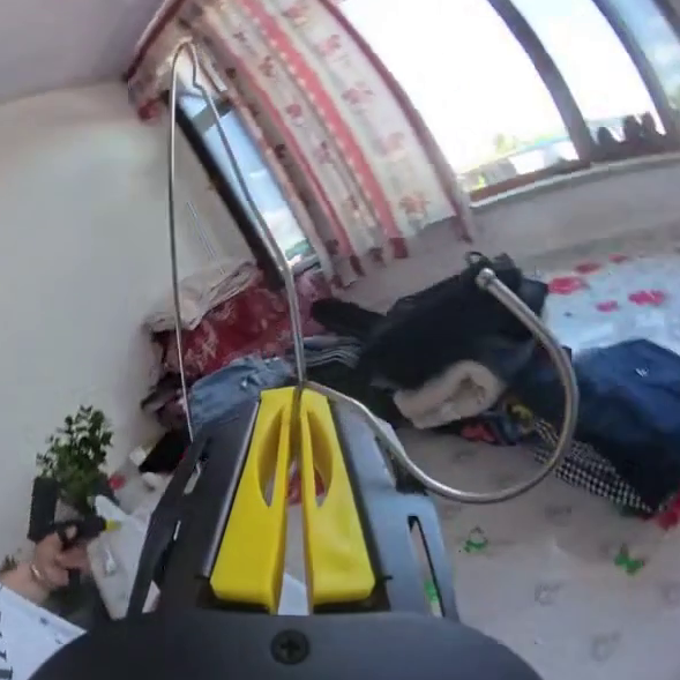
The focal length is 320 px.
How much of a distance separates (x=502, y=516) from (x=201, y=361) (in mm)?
1532

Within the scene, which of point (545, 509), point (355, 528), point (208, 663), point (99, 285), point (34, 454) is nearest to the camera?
point (208, 663)

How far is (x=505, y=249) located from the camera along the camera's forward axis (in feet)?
5.724

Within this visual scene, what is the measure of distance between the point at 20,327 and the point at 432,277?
2.481 m

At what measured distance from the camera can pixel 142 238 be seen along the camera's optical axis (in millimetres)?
1996

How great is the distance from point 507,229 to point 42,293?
2.723 metres

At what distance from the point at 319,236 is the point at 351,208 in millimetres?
297

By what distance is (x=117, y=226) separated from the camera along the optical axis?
1.864 meters

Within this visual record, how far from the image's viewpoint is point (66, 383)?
1422 mm

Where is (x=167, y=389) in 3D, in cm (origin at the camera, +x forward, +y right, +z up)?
(169.3, -100.0, -26.9)

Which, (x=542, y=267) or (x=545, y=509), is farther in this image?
(x=542, y=267)

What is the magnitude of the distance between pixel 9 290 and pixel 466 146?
2.892 metres

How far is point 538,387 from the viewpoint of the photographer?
53.0 centimetres

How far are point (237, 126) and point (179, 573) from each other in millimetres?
2686

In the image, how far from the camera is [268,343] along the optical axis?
6.453 ft

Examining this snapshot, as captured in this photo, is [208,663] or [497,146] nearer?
[208,663]

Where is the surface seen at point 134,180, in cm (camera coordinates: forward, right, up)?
(202.5, -148.4, 129.6)

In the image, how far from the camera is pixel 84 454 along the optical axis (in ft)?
3.538

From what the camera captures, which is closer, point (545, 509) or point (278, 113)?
point (545, 509)

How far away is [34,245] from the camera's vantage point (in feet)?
4.595

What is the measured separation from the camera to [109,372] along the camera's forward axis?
1.644 m

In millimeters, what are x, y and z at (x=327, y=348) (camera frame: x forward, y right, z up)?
(941, -36, -22)

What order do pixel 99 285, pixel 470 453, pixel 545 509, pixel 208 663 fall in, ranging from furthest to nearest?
pixel 99 285 > pixel 470 453 > pixel 545 509 > pixel 208 663
